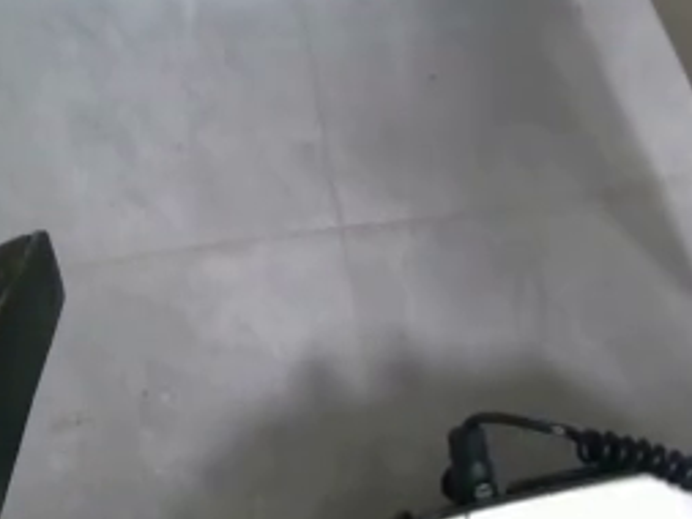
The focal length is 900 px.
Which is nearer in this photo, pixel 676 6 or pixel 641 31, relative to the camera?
pixel 676 6

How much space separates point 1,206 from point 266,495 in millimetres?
328

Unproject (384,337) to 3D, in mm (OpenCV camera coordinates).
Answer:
(31, 66, 761)

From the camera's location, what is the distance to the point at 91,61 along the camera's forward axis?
30.90 inches

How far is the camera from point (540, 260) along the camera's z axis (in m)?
0.796

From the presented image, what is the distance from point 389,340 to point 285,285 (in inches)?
3.93

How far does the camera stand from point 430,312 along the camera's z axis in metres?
0.771

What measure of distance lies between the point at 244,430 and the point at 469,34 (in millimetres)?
416

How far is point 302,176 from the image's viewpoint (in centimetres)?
78.7

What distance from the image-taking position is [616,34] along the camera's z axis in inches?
33.92

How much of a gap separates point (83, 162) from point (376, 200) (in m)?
0.254

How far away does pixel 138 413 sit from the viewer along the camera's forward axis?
71.8 cm

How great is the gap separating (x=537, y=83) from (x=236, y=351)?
0.372 m

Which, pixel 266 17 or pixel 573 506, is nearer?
pixel 573 506

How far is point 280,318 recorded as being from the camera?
753 millimetres

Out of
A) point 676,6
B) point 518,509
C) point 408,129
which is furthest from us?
point 408,129

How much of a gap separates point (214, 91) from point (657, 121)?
0.410 m

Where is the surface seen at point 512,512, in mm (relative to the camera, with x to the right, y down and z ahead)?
(94, 144, 507)

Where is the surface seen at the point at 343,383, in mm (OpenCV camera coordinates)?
(-4, 104, 746)

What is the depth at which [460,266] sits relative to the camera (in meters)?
0.785

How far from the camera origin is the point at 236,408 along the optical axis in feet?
2.392

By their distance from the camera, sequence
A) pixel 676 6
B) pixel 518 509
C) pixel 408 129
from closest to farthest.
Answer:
1. pixel 518 509
2. pixel 676 6
3. pixel 408 129

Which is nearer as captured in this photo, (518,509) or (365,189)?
(518,509)
